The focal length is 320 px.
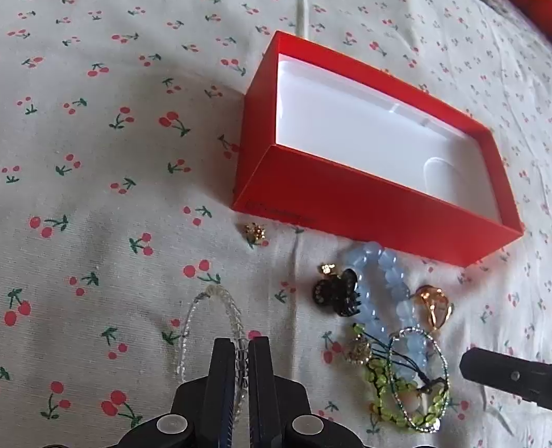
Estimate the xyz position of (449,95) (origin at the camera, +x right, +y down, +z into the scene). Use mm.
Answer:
(174, -129, 337)

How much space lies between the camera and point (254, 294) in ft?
0.614

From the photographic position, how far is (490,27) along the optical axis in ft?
1.494

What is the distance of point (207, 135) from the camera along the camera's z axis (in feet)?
0.708

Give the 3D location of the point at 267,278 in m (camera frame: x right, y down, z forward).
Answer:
(-0.004, 0.028, 0.193)

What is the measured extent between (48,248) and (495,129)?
411 mm

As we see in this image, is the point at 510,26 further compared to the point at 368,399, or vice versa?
the point at 510,26

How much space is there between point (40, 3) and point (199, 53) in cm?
14.5

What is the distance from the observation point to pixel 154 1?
257 mm

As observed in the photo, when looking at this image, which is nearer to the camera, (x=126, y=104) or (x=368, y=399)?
(x=368, y=399)

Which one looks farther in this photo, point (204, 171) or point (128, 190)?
point (204, 171)

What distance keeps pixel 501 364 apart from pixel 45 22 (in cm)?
36.8

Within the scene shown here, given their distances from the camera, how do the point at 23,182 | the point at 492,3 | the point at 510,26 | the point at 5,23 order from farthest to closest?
the point at 492,3
the point at 510,26
the point at 5,23
the point at 23,182

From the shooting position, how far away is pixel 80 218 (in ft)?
0.548

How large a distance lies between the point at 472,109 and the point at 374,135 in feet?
0.663

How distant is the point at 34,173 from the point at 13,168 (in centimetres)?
1.4

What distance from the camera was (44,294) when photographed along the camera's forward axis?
0.148m

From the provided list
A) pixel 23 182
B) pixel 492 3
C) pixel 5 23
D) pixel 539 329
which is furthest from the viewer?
pixel 492 3

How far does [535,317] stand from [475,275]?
8.1 centimetres

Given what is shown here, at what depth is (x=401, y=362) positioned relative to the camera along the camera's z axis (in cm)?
19.9

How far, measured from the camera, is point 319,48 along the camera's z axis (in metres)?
0.213

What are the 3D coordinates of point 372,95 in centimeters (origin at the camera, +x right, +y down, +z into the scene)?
(6.4, -8.4, 23.3)

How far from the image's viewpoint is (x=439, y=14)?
406 mm
